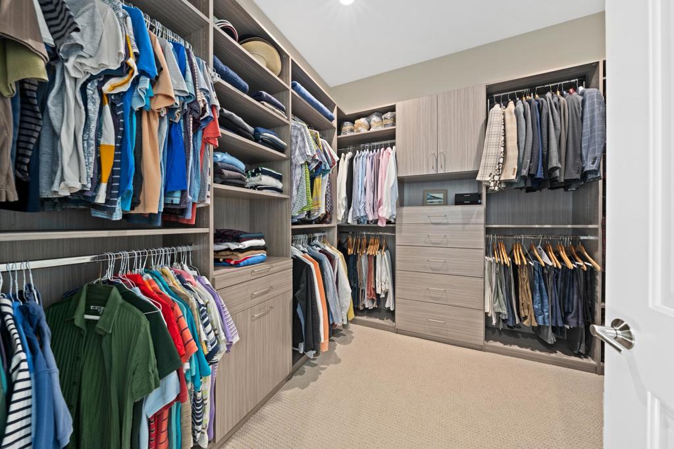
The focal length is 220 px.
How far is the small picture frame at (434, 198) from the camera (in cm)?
233.7
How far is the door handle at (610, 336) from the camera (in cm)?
48.1
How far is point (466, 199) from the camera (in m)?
2.184
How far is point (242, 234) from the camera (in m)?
1.440
